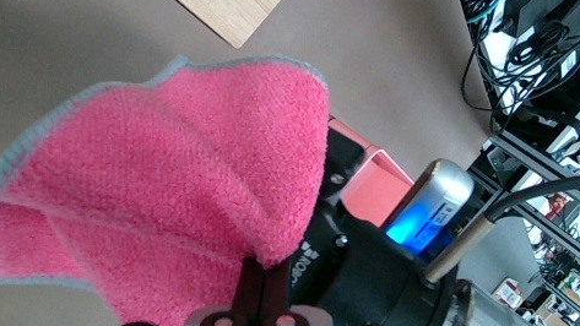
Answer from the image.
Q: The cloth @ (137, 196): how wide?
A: 10.5 centimeters
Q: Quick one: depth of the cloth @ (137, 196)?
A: The depth is 16.5 centimeters.
